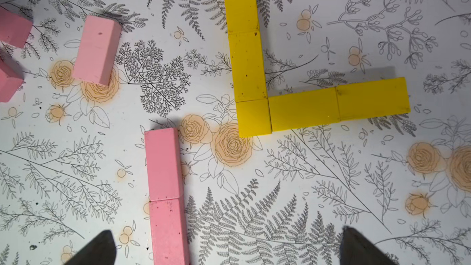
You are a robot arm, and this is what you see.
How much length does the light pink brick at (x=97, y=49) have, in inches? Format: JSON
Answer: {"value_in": 2.4}
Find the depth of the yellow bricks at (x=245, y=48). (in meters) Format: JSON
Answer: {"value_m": 0.214}
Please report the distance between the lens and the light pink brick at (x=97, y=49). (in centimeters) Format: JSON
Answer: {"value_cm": 22.5}
